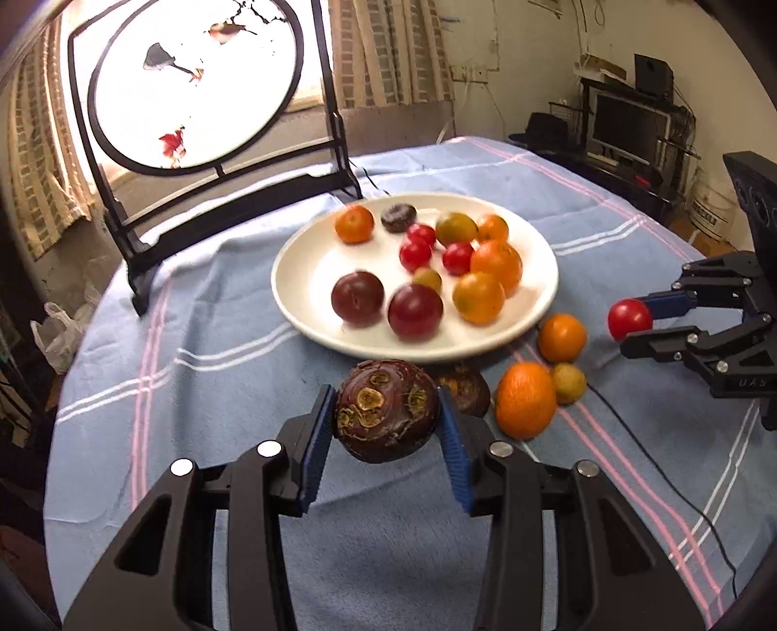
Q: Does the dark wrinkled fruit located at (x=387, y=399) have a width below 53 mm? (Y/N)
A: Y.
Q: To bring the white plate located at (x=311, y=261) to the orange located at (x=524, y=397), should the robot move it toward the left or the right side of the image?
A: Right.
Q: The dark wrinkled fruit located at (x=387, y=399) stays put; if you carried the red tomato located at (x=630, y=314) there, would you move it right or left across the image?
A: Left.
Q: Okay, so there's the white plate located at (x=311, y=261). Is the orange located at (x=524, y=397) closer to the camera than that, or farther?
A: Closer.
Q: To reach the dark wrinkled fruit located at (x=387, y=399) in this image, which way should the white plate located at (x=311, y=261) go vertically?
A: Down.
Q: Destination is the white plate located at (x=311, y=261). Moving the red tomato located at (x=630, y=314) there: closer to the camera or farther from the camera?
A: Farther.
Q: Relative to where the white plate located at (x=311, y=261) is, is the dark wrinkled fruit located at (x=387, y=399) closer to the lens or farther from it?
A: Closer.
